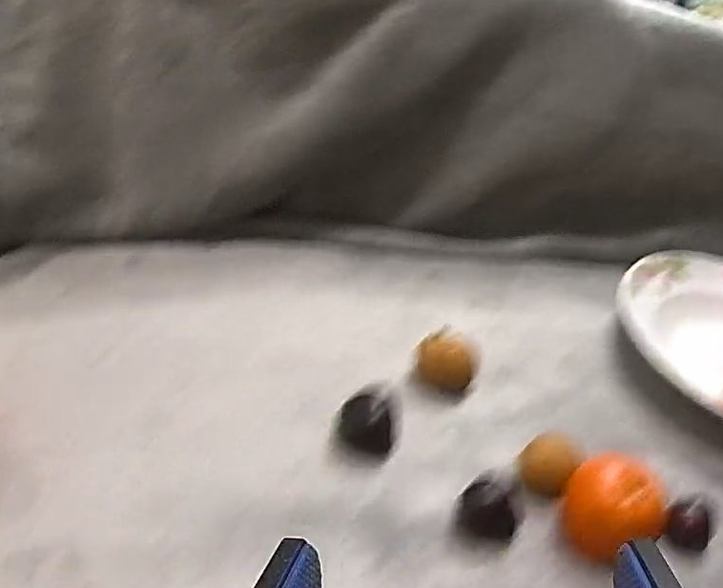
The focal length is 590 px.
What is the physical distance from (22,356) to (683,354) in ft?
1.203

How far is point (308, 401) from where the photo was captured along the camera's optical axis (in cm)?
25.8

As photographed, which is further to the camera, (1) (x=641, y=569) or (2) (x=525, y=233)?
(2) (x=525, y=233)

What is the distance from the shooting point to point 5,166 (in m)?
0.310

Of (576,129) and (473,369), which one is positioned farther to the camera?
(576,129)

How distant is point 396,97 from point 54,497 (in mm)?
272

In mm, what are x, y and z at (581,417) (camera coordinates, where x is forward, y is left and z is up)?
(257, -103, -57)

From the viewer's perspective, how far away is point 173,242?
37.8cm

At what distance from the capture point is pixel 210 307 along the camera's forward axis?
0.315 meters

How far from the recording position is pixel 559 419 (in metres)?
0.255

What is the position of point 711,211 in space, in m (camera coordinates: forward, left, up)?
(0.388, -0.260, 0.073)

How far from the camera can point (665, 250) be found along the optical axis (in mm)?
406

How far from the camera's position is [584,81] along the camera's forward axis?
1.094 ft

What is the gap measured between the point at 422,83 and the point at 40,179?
241 mm

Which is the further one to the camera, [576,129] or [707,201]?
[707,201]

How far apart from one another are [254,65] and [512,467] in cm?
26.0

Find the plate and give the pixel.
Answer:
(660, 298)

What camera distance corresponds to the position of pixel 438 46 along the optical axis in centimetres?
32.2
